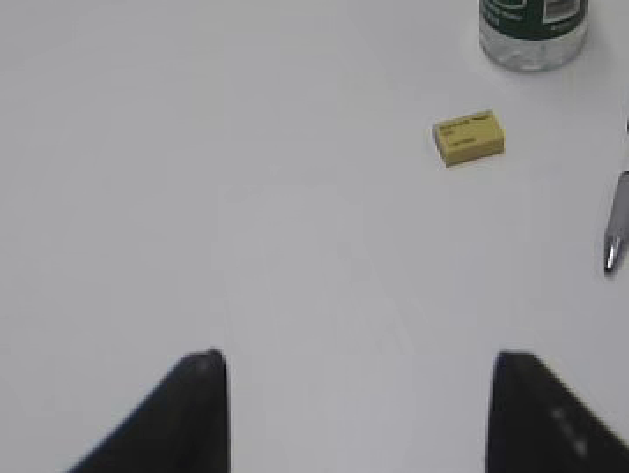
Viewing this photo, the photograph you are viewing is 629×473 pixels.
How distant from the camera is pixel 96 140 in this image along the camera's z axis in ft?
1.613

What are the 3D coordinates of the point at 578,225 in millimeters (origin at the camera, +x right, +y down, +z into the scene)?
(127, -6, 414)

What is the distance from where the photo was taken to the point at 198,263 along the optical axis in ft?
1.414

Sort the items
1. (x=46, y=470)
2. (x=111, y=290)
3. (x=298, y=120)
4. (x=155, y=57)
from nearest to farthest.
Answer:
(x=46, y=470) < (x=111, y=290) < (x=298, y=120) < (x=155, y=57)

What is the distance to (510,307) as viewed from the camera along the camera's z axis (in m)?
0.393

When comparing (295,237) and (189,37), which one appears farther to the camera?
(189,37)

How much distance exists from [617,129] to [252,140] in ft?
0.637

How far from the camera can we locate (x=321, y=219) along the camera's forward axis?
43.7cm

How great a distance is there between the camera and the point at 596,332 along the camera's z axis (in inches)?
14.95

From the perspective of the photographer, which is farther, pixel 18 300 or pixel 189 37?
pixel 189 37

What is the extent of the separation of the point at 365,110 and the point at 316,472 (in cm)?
20.5

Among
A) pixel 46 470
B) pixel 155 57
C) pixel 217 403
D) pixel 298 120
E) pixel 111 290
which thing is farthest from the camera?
pixel 155 57

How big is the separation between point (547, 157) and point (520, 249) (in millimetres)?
60

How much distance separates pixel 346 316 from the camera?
1.317ft

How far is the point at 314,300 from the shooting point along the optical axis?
409 millimetres

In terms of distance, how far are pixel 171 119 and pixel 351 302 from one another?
0.164 meters

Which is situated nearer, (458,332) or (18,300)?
(458,332)

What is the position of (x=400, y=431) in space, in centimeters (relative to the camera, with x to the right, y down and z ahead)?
(3.6, 8.1, 36.6)

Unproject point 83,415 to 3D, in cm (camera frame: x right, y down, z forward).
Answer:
(-10.1, 7.8, 39.0)

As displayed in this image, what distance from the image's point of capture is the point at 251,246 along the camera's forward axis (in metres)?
0.432

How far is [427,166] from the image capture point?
448 mm

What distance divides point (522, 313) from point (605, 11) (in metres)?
0.214

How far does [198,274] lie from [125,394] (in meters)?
0.067
